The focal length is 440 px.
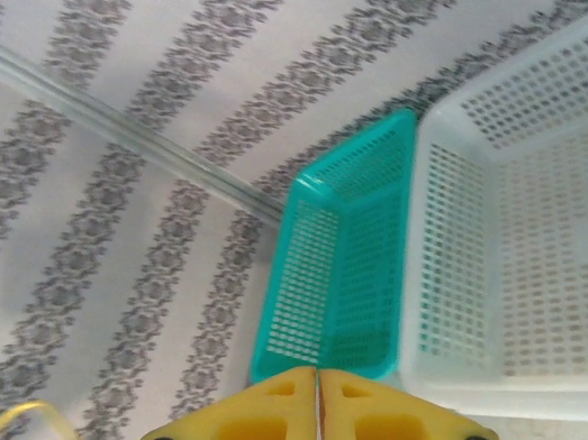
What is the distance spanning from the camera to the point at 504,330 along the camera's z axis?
436 mm

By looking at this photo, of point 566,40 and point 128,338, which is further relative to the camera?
point 128,338

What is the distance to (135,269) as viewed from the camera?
76.4cm

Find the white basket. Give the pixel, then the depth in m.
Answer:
(559,230), 0.435 m

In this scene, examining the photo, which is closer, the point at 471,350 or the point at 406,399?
the point at 406,399

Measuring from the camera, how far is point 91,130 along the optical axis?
0.774m

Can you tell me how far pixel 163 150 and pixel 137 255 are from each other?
7.79 inches

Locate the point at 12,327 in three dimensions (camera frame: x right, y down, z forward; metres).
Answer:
(-0.401, 0.153, 0.640)

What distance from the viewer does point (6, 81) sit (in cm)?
70.9

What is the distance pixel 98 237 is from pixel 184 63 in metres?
0.318

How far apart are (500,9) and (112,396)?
750 mm

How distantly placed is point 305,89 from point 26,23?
1.342 ft

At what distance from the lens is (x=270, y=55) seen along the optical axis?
0.601m

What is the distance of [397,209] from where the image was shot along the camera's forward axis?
65.8 cm

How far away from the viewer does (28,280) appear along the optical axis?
26.20 inches

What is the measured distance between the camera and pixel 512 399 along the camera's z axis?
307 mm

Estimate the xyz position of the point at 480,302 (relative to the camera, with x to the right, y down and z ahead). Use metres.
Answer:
(0.196, 0.087, 0.455)

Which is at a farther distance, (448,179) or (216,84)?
(216,84)
